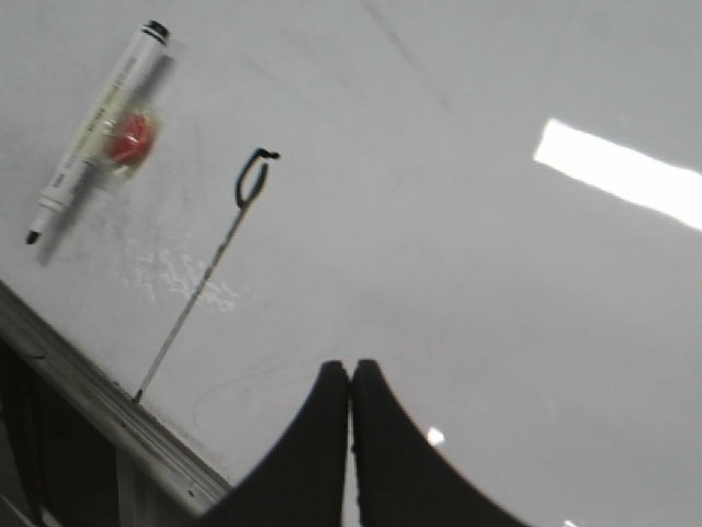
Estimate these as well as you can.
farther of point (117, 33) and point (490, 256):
point (117, 33)
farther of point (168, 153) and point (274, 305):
point (168, 153)
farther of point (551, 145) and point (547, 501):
point (551, 145)
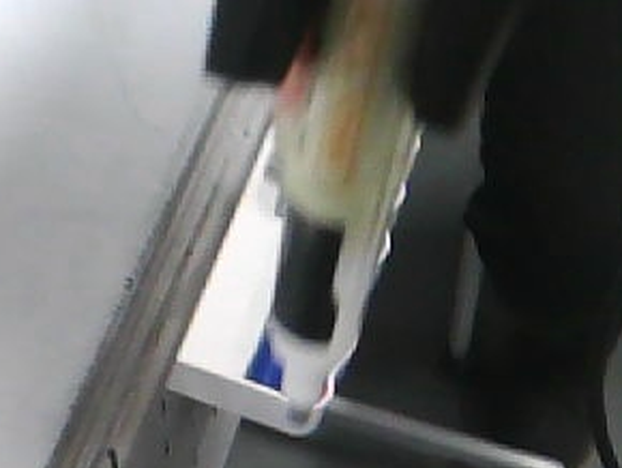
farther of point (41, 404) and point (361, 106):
point (41, 404)
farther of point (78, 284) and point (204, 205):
point (204, 205)
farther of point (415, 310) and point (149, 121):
point (415, 310)
